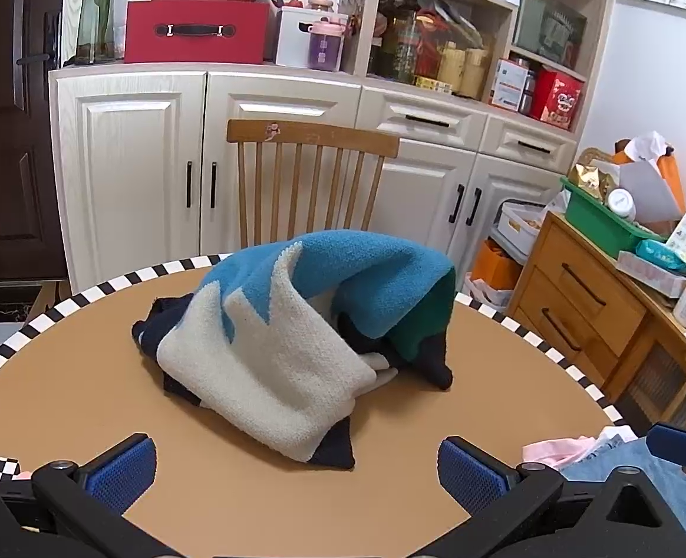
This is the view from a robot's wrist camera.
Prompt: What's the range from the camera to point 135,286, in cm? No need to be exact.
Response: 57 cm

Prompt: I'm wondering how far point 46,396 is from point 447,129. (in cm) No need to be exact.
Response: 125 cm

Prompt: Depth check: is point 46,396 in front of point 447,129 from the camera's point of view? Return a boolean.
Response: True

Prompt: Please report the distance between the lens and point 519,130. (in cm) No need to be exact.
Response: 133 cm

Prompt: What's the distance to point 138,194 from the camera position, in cm? No need to be exact.
Response: 116 cm

